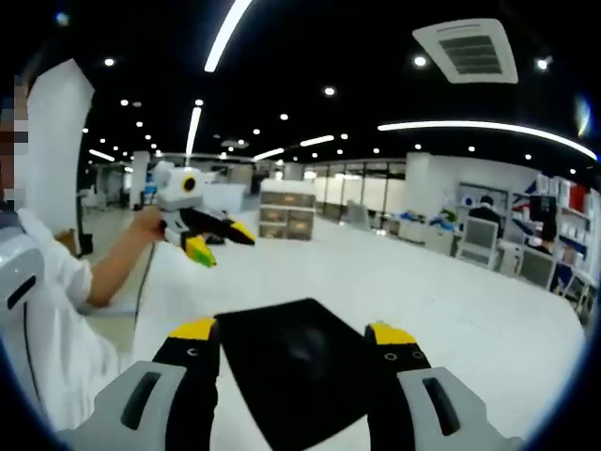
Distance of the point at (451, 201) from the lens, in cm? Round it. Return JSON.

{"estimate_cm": 364}

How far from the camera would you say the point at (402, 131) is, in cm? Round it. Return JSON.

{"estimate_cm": 372}

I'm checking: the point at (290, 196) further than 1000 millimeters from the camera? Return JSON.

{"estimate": false}

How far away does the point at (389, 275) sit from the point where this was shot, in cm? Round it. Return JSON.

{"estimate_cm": 54}

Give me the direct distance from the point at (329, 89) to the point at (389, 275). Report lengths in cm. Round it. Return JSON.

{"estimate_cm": 298}

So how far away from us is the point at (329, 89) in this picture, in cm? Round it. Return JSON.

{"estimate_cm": 241}

